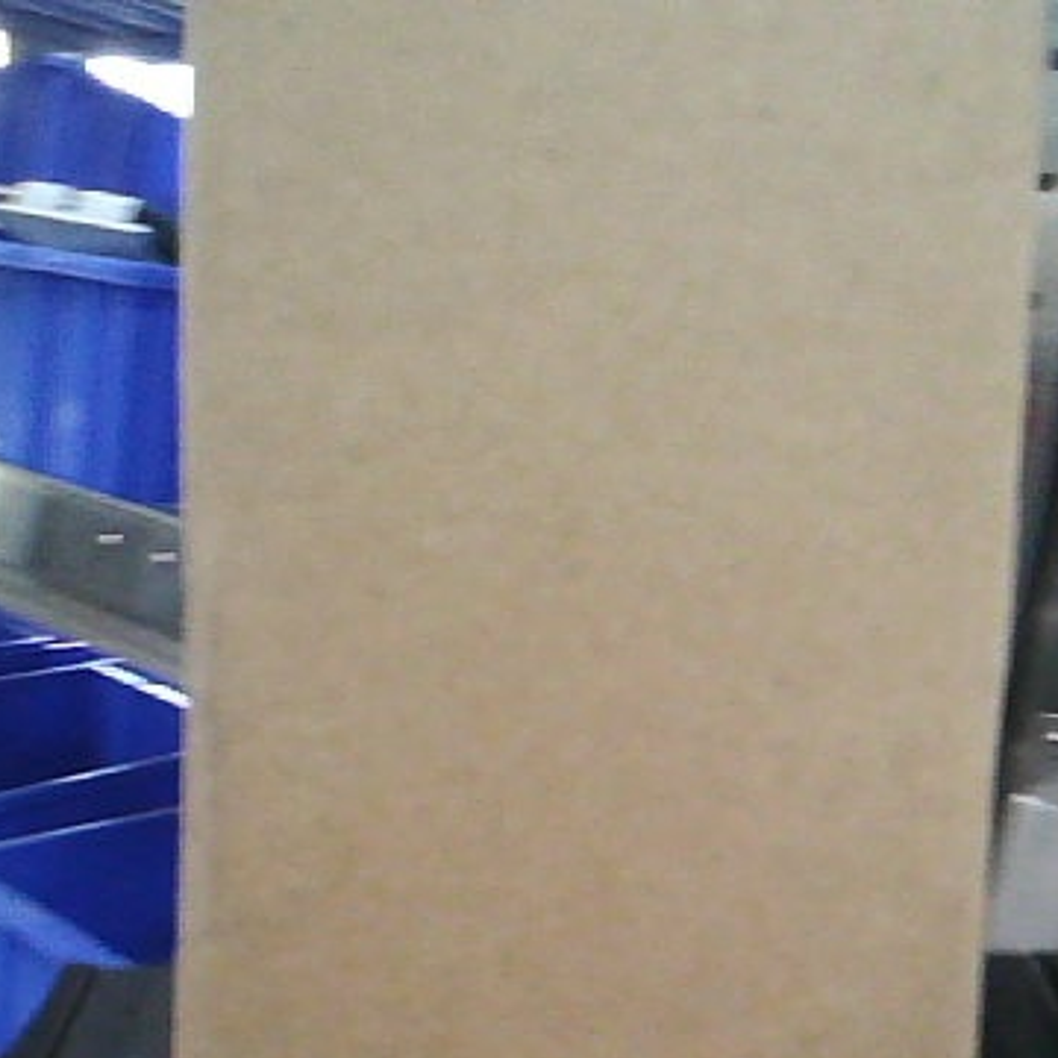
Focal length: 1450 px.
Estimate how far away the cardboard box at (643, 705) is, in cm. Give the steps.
True size ≈ 4.6 cm
Endpoints: (193, 698), (1001, 711)
Size in the image = √((1001 - 193)² + (711 - 698)²) = 808 px
Depth = focal length · true size / size in the image = 1450 · 4.6 / 808 = 8.3 cm
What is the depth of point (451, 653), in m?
0.08
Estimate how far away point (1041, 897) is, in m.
0.62
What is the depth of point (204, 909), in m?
0.08
